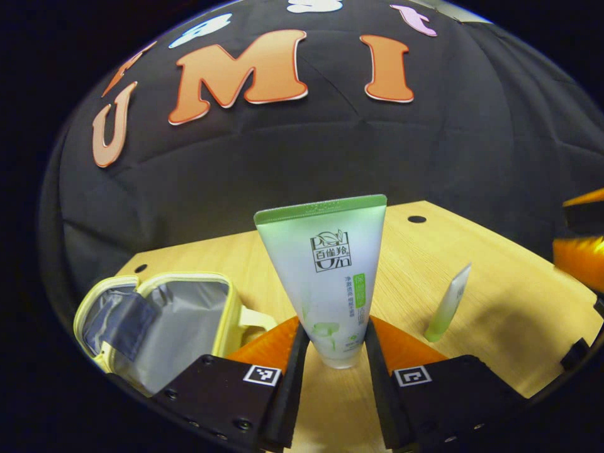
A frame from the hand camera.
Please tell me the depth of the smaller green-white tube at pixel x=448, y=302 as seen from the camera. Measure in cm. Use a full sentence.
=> Looking through the camera, the smaller green-white tube at pixel x=448, y=302 is about 15.9 centimetres away.
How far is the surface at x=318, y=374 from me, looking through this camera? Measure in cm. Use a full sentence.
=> In this image, the depth of the surface at x=318, y=374 is roughly 17.6 centimetres.
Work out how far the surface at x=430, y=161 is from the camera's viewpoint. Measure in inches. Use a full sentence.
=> Measured from the camera, the surface at x=430, y=161 is 20.0 inches away.
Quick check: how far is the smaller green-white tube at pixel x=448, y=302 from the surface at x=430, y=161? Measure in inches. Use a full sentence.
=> A string stretched from the smaller green-white tube at pixel x=448, y=302 to the surface at x=430, y=161 would measure 21.5 inches.
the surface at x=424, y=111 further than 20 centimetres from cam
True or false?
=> True
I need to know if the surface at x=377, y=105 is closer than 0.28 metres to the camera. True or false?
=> False
